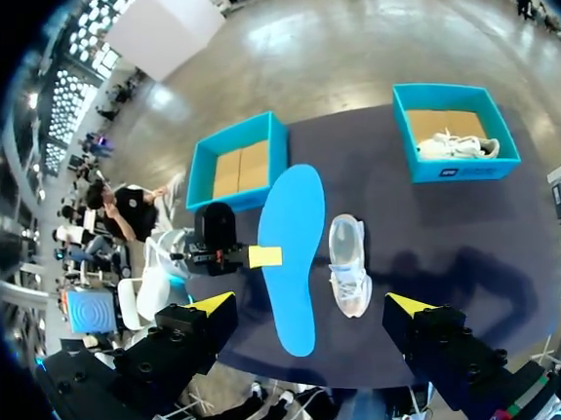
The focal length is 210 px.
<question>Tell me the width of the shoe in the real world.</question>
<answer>About 7.9 cm.</answer>
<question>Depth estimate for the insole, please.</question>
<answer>About 24.3 cm from the camera.</answer>
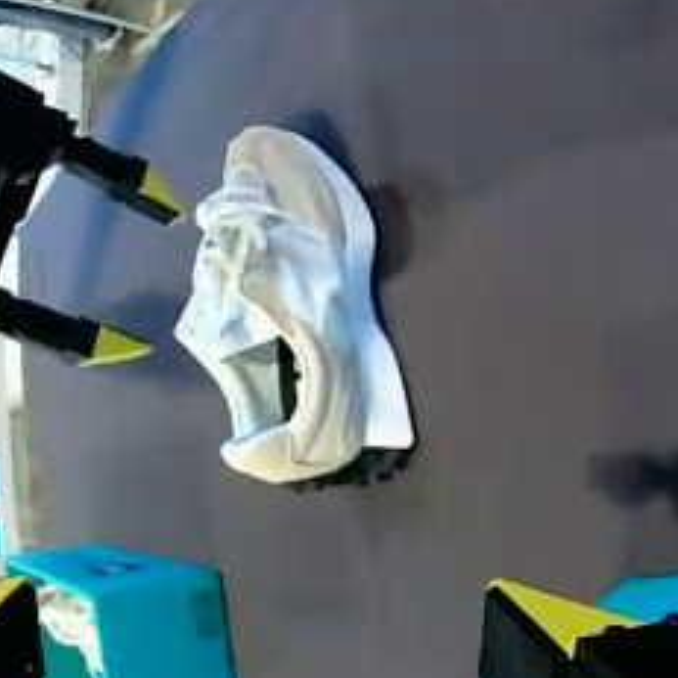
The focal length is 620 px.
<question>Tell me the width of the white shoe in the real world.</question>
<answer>About 14.5 cm.</answer>
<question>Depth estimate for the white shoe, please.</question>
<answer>About 38.2 cm from the camera.</answer>
